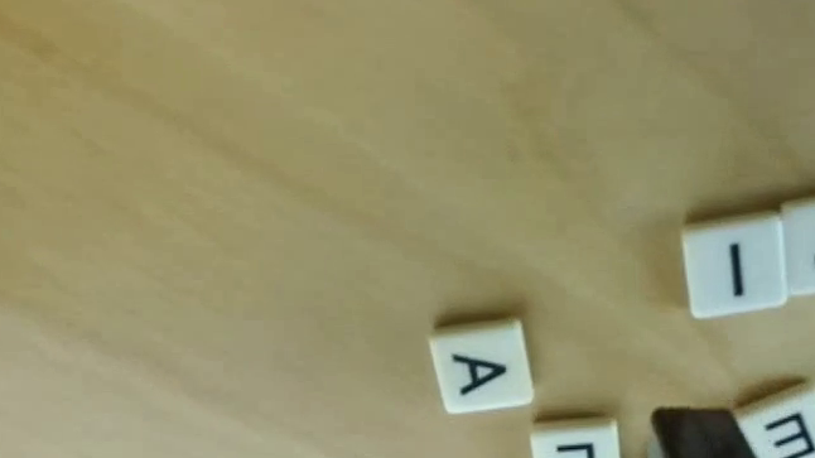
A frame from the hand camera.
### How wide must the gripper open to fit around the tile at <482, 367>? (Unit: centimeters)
1.9 centimeters.

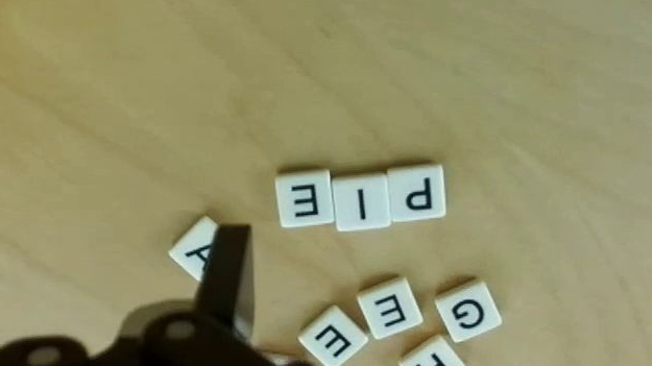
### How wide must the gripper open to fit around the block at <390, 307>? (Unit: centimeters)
1.9 centimeters.

